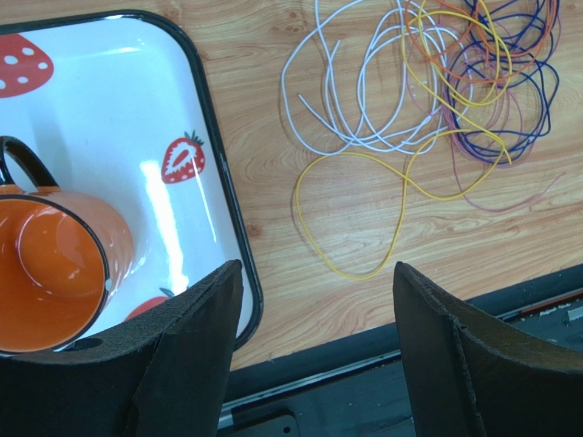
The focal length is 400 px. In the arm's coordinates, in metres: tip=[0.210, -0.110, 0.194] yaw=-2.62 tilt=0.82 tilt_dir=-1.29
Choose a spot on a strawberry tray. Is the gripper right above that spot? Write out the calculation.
Strawberry tray: at (107, 82)
Going straight down, the gripper lands at: (263, 224)
Offset right in the picture ≈ -0.114 m
Offset up in the picture ≈ 0.107 m
Picture right, in the arm's axes = (cos(yaw), sin(yaw)) = (cos(-2.62), sin(-2.62)) = (-0.867, -0.498)
Picture up, in the arm's axes = (-sin(yaw), cos(yaw)) = (0.498, -0.867)
Move = offset right × picture right + offset up × picture up = -0.114 × (-0.867, -0.498) + 0.107 × (0.498, -0.867) = (0.152, -0.036) m
New position = tip + move = (0.210, -0.110) + (0.152, -0.036) = (0.362, -0.146) m
Length of the move = √(0.152² + (-0.036)²) = 0.156 m
Lined up (within 0.02 m)? 0.156 ≥ 0.02, so no
